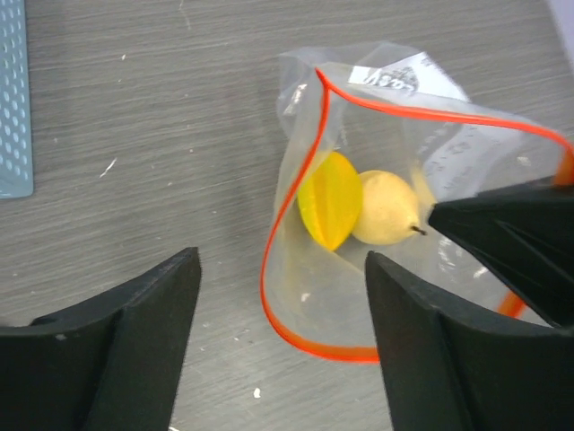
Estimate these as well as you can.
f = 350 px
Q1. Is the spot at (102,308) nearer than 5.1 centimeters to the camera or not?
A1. no

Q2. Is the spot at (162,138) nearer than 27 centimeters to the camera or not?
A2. no

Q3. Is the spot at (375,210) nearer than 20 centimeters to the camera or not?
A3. no

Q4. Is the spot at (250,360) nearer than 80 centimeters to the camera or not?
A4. yes

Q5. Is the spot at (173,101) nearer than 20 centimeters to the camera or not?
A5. no

